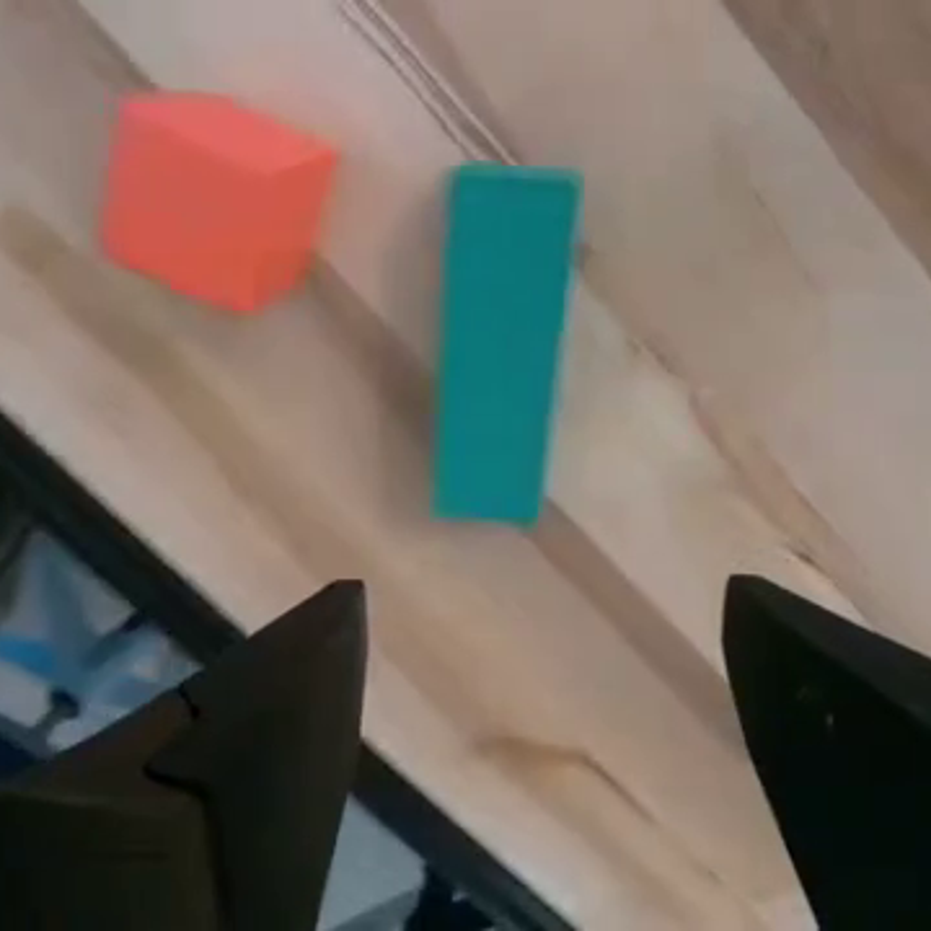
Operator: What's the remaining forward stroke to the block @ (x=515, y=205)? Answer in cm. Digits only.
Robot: 6.6
